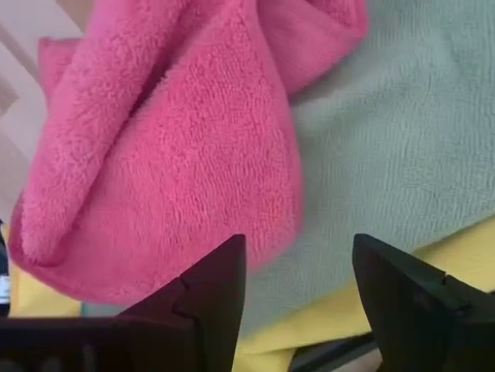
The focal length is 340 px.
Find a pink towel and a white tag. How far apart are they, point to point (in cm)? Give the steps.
Pink towel: at (165, 172), depth: about 15.1 cm
White tag: at (2, 293), depth: about 23.3 cm
Offset in the image plane: about 16.2 cm
Depth offset = 23.3 - 15.1 = 8.2 cm
Total distance = sqrt(offset in the image plane^2 + depth offset^2) = sqrt(16.2^2 + 8.2^2) = 18.2 cm
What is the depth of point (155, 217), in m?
0.158
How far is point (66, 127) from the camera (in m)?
0.152
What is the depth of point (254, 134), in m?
0.135
